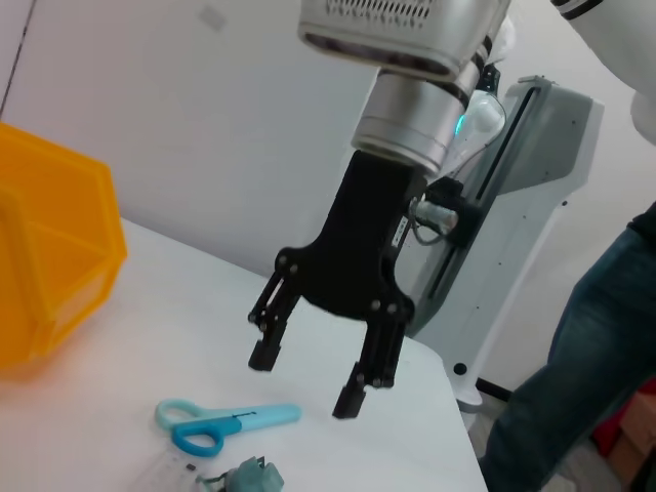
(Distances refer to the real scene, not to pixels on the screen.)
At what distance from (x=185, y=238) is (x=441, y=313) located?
140.7 cm

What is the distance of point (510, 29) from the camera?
1.935 m

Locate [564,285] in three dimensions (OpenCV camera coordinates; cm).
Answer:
(109.4, 16.6, 283.5)

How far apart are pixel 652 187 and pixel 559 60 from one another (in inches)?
27.42

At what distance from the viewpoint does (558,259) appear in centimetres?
280.3

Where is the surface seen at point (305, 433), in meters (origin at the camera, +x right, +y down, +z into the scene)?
(-0.011, 0.136, 0.462)

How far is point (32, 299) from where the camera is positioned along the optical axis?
1.136 feet

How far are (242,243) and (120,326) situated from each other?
0.317 metres

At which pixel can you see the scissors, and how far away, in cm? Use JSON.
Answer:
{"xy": [221, 420], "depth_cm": 41.8}

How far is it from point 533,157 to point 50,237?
66.48 inches

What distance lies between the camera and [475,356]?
6.741 ft

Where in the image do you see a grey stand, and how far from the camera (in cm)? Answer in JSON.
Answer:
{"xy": [513, 224], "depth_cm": 195.6}

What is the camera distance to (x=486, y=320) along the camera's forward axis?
2.020 meters

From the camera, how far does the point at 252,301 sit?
26.38 inches

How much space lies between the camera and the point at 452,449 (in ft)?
1.742

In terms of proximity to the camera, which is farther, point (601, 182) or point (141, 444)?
point (601, 182)

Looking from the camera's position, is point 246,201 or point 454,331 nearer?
point 246,201

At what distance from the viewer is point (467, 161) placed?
206.3 centimetres

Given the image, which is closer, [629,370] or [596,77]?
[629,370]
